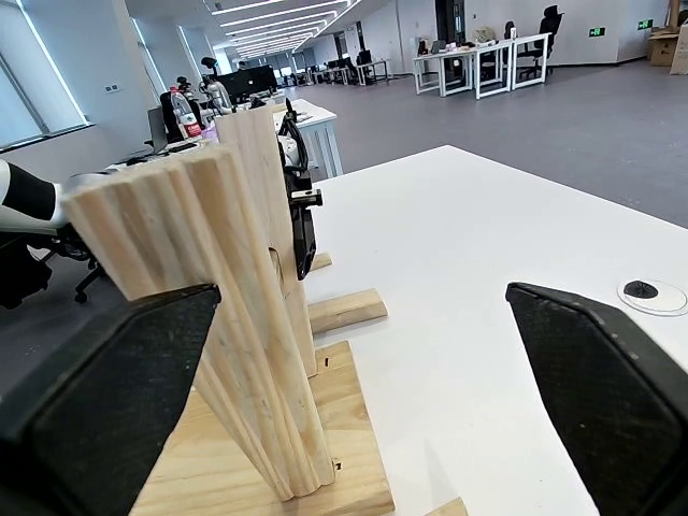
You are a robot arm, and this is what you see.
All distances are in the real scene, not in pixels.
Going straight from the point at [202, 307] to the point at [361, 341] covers 26.6 centimeters.
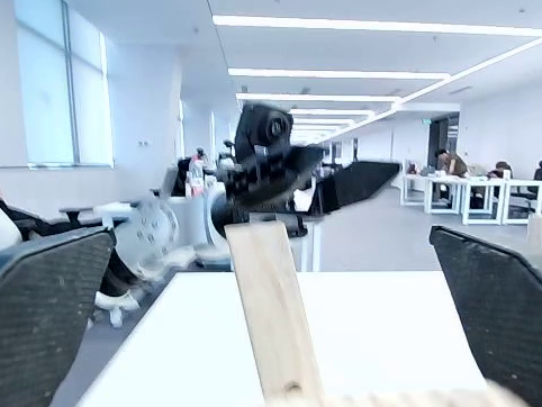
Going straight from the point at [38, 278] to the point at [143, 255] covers 26.3 centimeters.
